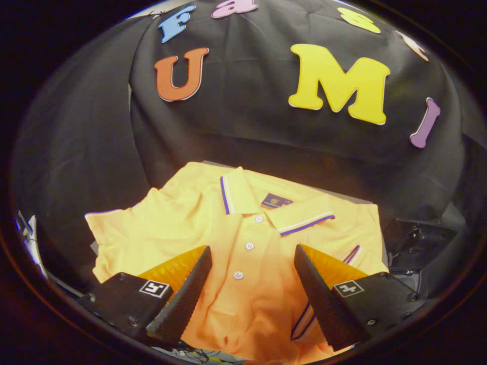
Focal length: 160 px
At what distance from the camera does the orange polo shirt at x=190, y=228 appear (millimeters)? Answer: 178 millimeters
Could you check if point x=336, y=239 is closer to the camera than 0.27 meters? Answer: yes
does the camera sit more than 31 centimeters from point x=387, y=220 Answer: yes
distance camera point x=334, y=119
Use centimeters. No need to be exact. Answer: 47 centimeters
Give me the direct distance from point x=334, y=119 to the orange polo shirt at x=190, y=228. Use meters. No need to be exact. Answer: 0.58 meters
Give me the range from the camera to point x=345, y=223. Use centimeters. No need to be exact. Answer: 17 centimeters
